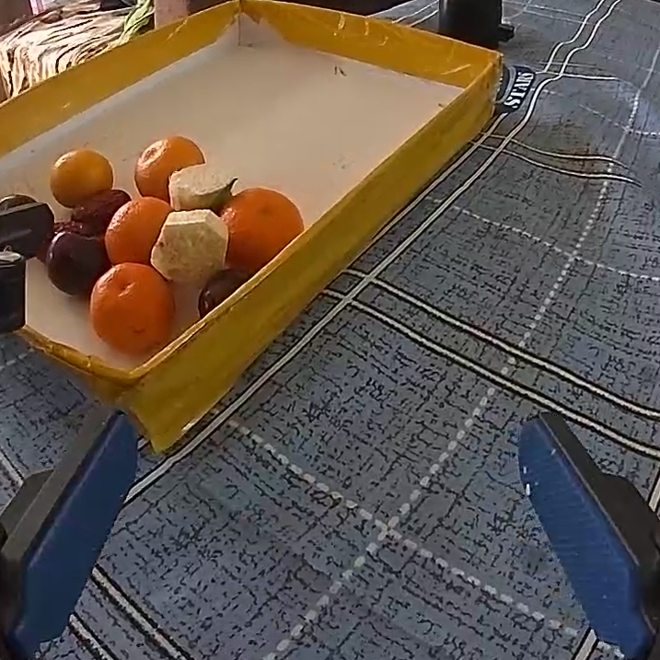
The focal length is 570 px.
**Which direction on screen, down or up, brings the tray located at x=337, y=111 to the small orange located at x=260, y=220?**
down

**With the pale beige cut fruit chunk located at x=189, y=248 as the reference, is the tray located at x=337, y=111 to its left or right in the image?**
right

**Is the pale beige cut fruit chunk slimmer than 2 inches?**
yes

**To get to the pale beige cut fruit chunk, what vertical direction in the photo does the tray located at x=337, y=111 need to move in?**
down

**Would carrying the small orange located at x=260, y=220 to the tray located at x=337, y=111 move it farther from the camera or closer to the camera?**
farther

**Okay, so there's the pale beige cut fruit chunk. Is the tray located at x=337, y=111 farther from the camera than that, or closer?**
farther

